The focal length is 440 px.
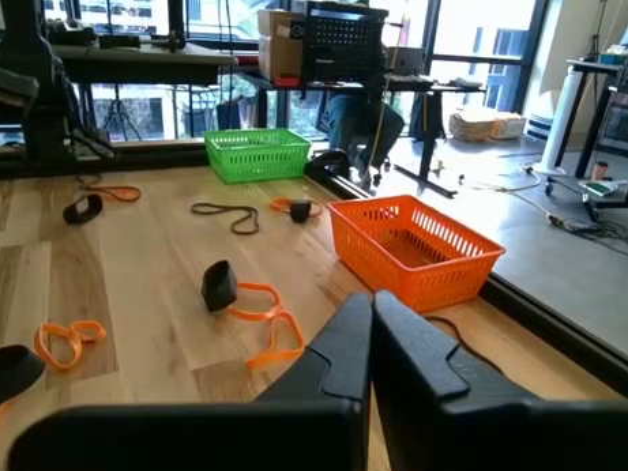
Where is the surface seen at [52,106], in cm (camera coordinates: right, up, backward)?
(-36.0, 17.8, -61.9)

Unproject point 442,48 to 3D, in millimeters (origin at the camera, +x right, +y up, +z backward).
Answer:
(1363, 1989, -4599)

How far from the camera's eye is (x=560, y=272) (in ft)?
7.40

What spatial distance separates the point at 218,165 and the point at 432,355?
639mm

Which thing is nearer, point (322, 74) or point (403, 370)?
point (403, 370)

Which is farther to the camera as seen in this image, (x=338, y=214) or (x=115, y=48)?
(x=115, y=48)

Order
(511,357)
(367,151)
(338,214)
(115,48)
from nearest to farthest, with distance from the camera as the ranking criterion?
(511,357), (338,214), (115,48), (367,151)

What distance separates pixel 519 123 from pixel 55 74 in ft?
17.44

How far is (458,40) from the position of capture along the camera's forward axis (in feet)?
15.21

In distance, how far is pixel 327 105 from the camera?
310.7cm

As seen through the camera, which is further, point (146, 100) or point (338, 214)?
point (146, 100)

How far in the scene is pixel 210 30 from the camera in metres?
3.33

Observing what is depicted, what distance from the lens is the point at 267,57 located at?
2.39 metres

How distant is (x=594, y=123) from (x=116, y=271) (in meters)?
3.77

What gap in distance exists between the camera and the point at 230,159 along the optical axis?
2.117 ft

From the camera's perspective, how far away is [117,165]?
2.264 ft

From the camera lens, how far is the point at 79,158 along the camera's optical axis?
2.196ft

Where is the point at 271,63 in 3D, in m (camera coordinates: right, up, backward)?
(-0.223, 0.924, -2.368)

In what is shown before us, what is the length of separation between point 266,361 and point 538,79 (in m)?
5.89

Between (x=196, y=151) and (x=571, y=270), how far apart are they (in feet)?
7.28

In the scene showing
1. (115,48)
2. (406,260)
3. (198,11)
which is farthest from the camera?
(198,11)

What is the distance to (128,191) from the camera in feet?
2.00

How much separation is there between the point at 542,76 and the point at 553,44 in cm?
37.9
